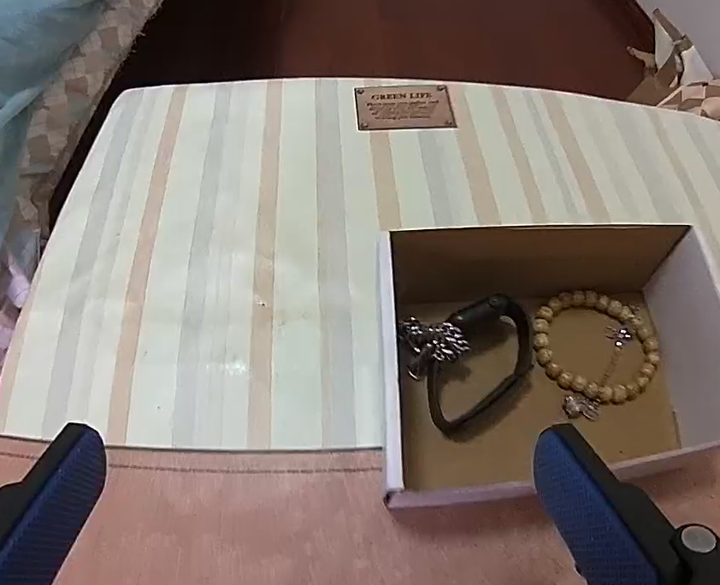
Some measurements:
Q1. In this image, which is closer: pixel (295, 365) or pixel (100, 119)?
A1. pixel (295, 365)

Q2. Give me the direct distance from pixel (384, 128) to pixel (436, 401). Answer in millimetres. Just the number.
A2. 208

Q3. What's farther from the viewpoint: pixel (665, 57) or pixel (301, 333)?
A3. pixel (665, 57)

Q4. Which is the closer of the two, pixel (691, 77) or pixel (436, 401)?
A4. pixel (436, 401)

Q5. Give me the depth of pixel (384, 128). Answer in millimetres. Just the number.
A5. 375

